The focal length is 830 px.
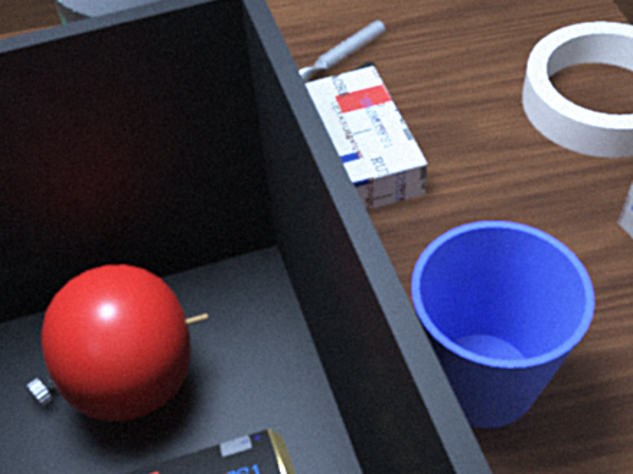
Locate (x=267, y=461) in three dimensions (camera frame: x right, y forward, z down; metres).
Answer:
(-0.019, 0.319, 0.087)

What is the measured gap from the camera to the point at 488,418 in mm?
385

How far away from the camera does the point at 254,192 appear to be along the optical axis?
1.408 feet

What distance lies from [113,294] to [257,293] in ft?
0.340

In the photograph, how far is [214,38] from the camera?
13.77 inches

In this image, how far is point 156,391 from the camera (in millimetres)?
366

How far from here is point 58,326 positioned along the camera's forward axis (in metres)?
0.359

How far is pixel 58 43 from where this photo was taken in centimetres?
32.8

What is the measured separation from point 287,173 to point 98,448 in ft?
0.544

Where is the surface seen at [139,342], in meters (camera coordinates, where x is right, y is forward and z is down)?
(-0.077, 0.356, 0.046)

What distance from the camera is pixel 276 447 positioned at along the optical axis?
0.325m

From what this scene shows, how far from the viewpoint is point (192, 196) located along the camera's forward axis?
0.417 metres

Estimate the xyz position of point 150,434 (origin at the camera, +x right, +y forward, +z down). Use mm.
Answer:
(-81, 399, 96)

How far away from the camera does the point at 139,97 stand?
0.360 m
